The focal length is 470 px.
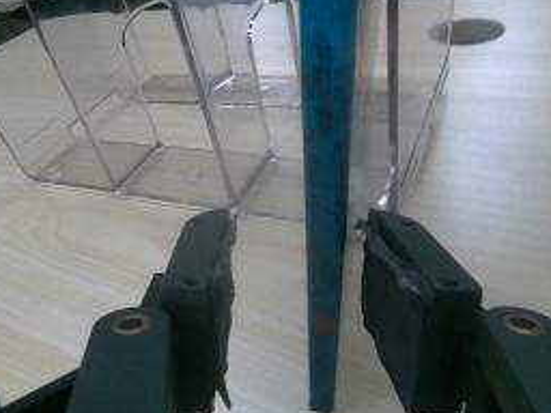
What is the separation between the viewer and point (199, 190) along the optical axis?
25.7cm

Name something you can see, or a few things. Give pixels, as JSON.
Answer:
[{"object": "rack", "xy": [123, 95]}]

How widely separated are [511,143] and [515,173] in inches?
0.99

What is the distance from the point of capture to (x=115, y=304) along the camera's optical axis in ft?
0.678

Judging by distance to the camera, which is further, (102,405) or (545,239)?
(545,239)

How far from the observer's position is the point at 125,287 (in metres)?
0.213

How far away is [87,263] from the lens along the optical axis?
231 mm

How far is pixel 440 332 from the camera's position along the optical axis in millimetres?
73

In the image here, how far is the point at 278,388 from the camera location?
163 millimetres

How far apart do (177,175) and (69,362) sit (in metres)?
0.121

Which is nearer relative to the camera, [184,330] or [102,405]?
[102,405]

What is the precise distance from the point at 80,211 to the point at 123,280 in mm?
71

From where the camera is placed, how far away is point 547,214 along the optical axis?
7.98 inches

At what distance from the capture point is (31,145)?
0.292 meters

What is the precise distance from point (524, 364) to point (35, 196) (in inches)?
11.40

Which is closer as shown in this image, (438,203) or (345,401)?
(345,401)

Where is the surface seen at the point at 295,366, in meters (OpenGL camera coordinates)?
(0.007, -0.058, -0.169)

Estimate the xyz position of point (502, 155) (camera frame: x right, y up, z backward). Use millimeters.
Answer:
(112, 25, -237)
